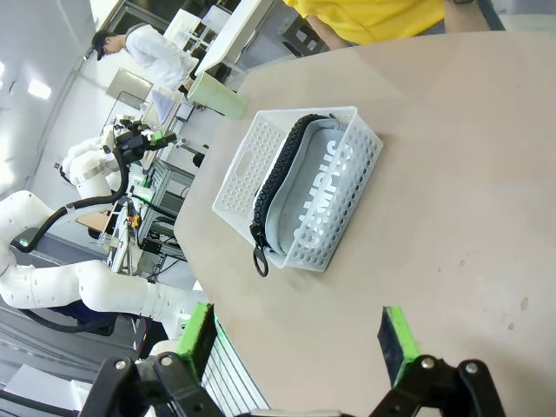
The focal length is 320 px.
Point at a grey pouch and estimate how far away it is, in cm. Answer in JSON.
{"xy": [284, 193], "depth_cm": 39.3}
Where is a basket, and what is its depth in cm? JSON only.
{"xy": [348, 164], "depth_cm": 37.4}
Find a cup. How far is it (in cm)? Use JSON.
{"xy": [207, 91], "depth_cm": 79.5}
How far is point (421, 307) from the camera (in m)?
0.28
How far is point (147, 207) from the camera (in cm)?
201.9
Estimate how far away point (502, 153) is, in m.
0.26
